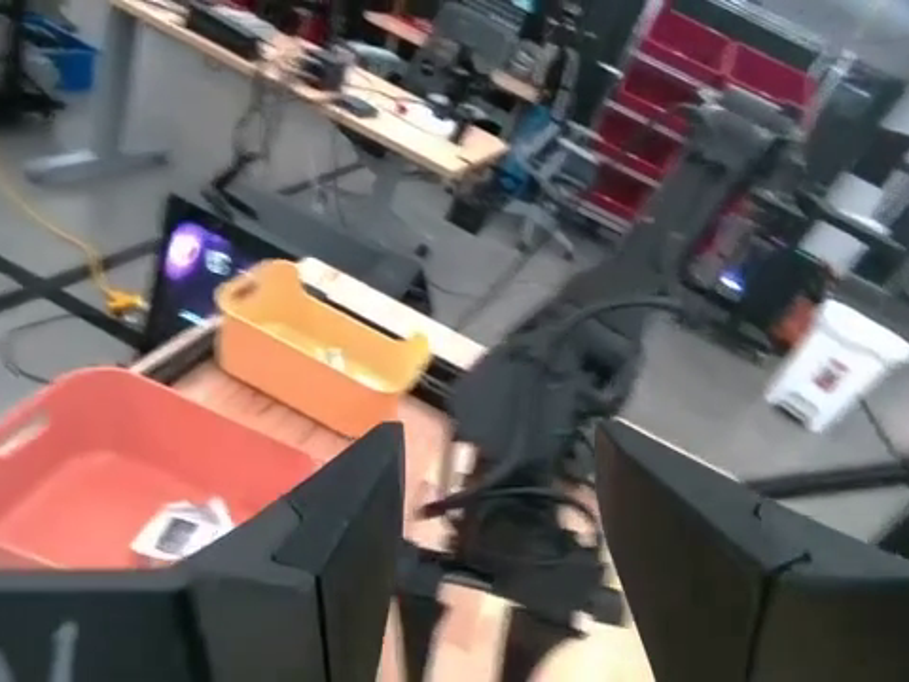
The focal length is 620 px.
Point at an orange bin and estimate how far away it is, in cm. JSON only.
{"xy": [298, 349], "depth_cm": 56.0}
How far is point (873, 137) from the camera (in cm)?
343.0
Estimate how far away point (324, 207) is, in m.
2.909
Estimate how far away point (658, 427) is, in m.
2.643
